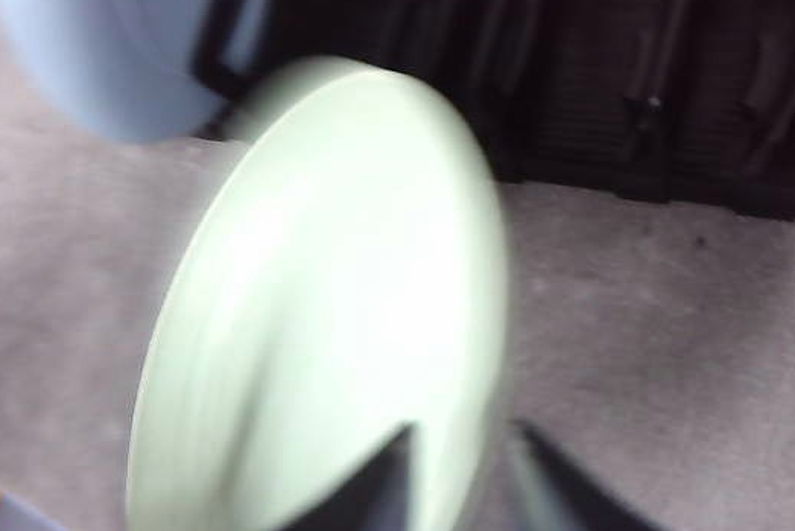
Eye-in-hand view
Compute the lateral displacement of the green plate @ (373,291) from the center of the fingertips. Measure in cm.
Probably 2.8 centimetres left.
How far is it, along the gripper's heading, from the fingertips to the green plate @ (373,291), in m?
0.080 metres from the fingertips.
